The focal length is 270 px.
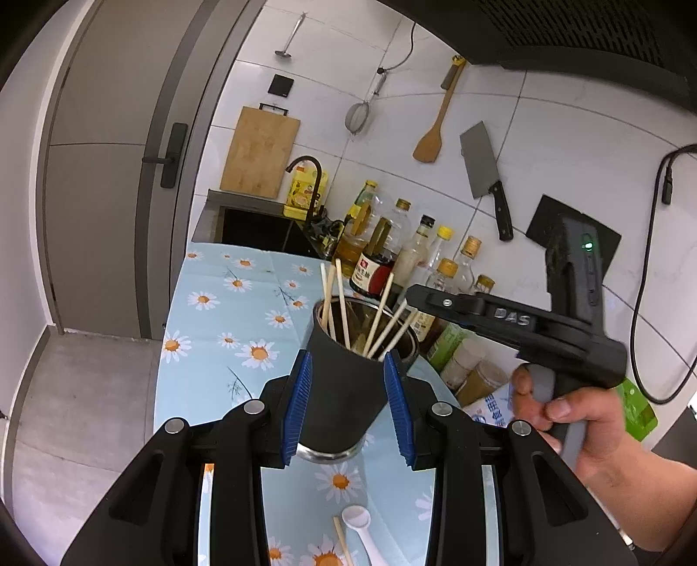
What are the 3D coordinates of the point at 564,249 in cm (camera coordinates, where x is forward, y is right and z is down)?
(14.3, 15.1, -2.9)

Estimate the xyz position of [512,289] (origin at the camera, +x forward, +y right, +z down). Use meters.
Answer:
(0.438, 0.303, -0.003)

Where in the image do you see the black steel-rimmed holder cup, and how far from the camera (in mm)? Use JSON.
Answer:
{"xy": [348, 382], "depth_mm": 215}

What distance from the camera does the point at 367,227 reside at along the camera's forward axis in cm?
73.8

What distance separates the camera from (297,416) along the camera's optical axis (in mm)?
89

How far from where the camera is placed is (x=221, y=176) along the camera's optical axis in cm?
96.9

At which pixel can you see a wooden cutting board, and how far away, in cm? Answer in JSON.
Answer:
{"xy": [261, 159], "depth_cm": 98.1}

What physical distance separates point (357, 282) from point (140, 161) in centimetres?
104.5

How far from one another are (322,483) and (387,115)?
41.61 inches

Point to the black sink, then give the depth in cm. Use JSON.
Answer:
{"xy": [256, 233], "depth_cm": 107.1}

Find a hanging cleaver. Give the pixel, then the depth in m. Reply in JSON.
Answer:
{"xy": [484, 171], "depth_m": 0.485}

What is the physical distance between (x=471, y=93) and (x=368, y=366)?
0.72 metres

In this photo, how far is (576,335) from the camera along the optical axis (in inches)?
4.37

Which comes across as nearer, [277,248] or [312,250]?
[312,250]

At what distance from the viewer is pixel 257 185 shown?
3.396 ft

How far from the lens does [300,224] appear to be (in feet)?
3.59

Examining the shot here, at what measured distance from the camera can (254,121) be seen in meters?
0.88

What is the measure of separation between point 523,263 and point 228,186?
1.07 metres

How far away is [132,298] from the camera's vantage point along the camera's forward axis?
1060mm

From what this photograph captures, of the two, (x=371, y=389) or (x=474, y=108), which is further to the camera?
(x=474, y=108)

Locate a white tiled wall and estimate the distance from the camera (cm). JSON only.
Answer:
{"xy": [543, 143], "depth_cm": 36.3}
